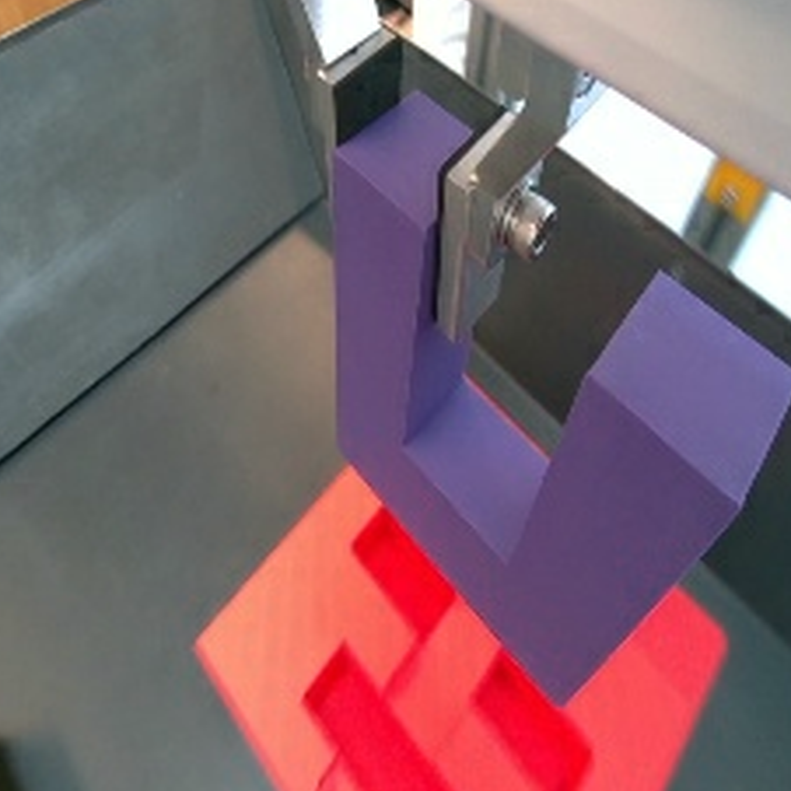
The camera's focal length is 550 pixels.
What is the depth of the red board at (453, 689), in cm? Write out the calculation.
Physical span ≈ 26.7 cm
Edges: (224, 607), (672, 768)
Span in pixels = √((672 − 224)² + (768 − 607)²) = 476 px
Depth = focal length × physical span / span in pixels = 550 × 26.7 / 476 = 30.9 cm
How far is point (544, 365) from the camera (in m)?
0.45
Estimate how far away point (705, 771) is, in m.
0.35
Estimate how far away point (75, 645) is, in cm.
37.6
